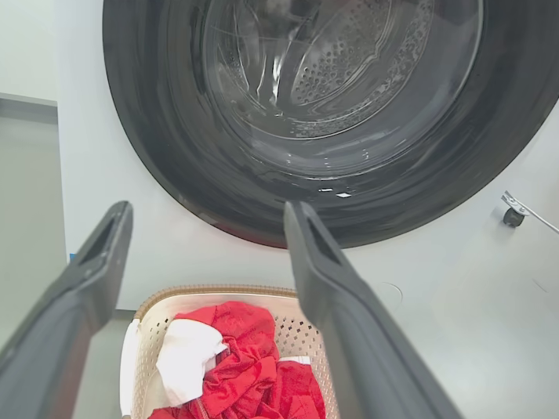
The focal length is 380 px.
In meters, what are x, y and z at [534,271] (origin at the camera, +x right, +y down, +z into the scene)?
(0.686, 0.169, 1.173)

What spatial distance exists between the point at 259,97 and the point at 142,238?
0.843 feet

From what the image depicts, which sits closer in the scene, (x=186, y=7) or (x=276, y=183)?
(x=186, y=7)

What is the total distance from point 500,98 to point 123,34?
0.428 m

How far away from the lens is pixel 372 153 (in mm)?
533

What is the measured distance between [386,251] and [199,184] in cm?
31.5

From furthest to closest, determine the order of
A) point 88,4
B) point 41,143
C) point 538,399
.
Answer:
point 41,143 → point 538,399 → point 88,4

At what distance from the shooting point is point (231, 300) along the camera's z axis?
55.3 centimetres

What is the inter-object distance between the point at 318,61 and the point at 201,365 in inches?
15.50

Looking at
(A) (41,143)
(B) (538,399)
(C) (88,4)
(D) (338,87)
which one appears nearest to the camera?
(C) (88,4)

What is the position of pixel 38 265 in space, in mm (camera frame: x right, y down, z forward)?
(-472, 112, 690)

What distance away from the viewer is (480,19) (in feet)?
1.461

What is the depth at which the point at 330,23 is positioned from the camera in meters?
0.444

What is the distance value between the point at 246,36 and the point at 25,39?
96.4 cm

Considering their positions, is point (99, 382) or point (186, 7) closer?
point (186, 7)

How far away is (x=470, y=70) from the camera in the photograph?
48.1 cm

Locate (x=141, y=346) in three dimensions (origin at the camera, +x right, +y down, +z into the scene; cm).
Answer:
(-17.6, 17.8, 47.6)

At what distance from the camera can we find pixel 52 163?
0.978 metres

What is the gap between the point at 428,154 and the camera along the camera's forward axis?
1.735 ft

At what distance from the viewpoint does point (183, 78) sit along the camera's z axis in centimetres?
40.4

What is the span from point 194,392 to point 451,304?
0.694 m

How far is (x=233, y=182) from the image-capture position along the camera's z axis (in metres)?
0.478

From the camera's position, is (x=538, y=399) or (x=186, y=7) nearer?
(x=186, y=7)
